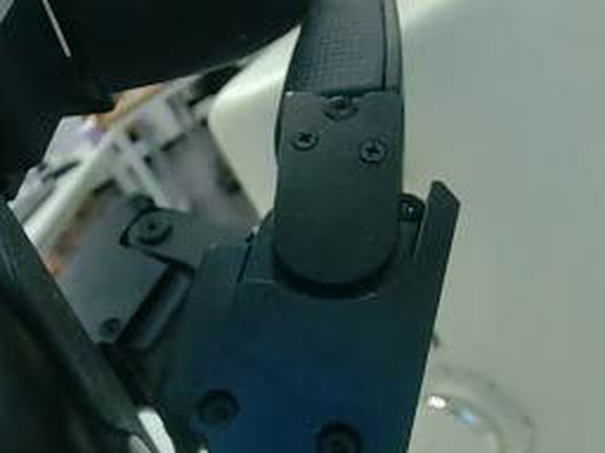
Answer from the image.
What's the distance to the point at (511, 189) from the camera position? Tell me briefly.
18.3 centimetres, roughly.
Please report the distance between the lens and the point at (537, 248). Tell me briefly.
It's about 18.7 centimetres away.
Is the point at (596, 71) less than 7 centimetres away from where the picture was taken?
No
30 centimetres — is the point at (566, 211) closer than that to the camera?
Yes
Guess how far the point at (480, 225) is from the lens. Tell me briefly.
Depth: 18.8 centimetres.
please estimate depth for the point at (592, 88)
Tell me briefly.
Its depth is about 17.9 centimetres.
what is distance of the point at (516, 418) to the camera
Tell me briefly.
Depth: 21.0 centimetres.
